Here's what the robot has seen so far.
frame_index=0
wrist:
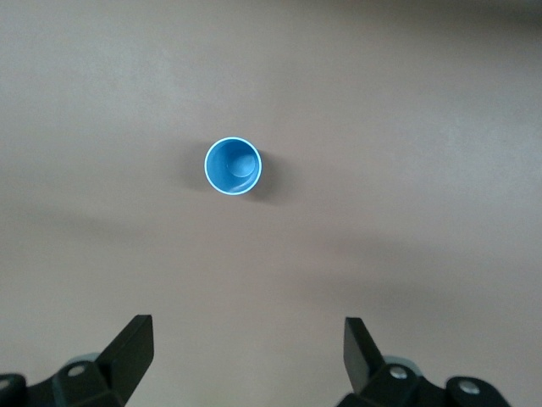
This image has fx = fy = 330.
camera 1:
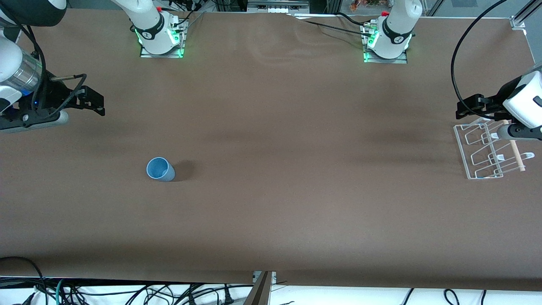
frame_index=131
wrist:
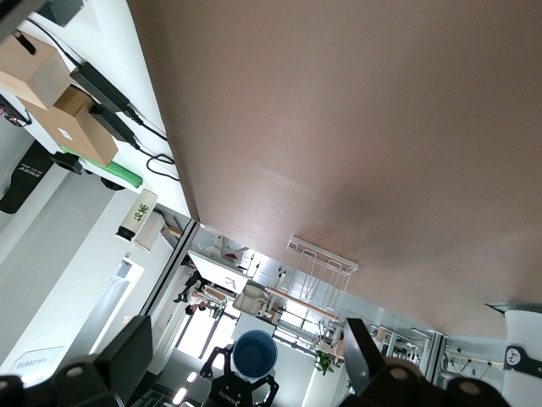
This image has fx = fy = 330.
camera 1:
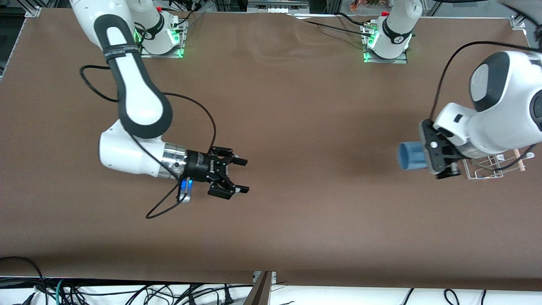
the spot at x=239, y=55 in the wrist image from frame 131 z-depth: 43.8 centimetres.
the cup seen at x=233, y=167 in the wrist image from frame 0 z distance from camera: 55.6 centimetres.
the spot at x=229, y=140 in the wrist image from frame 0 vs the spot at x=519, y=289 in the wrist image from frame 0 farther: The spot at x=519, y=289 in the wrist image from frame 0.
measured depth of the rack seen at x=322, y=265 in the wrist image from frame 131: 110.3 centimetres.
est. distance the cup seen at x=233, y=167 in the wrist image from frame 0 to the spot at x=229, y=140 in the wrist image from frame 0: 9.6 centimetres.
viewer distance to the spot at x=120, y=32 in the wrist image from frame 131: 50.4 centimetres.
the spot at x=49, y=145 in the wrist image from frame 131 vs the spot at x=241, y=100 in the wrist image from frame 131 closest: The spot at x=241, y=100 in the wrist image from frame 131.
